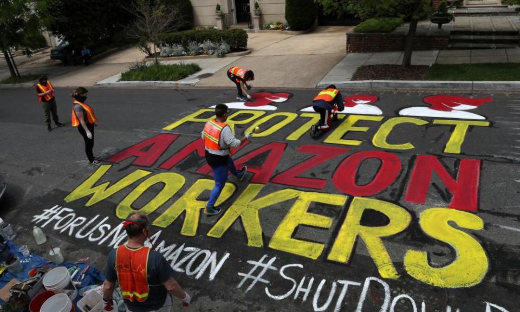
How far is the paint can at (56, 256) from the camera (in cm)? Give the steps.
Endpoints: (52, 247), (59, 264)
Physical size ≈ 24.5 cm
Size in the image = √((59 - 52)² + (264 - 247)²) = 18 px
Focal length ≈ 370 px
Depth = focal length × physical size / size in the image = 370 × 24.5 / 18 = 503.6 cm
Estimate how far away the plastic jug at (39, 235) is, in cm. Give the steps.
Endpoints: (34, 226), (43, 243)
Physical size ≈ 31.5 cm
Size in the image = √((43 - 34)² + (243 - 226)²) = 19 px
Depth = focal length × physical size / size in the image = 370 × 31.5 / 19 = 613.4 cm
